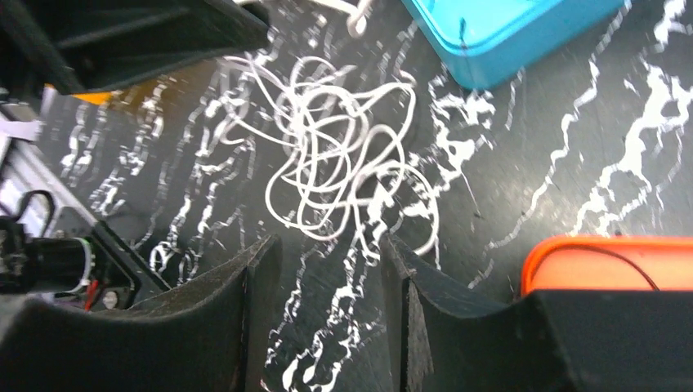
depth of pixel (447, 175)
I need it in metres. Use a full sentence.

The camera sees pixel (447, 175) at a depth of 0.253 metres.

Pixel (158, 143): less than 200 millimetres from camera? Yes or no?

No

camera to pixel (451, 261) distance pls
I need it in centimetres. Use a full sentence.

The range from the camera to pixel (451, 261) is 24.3 centimetres.

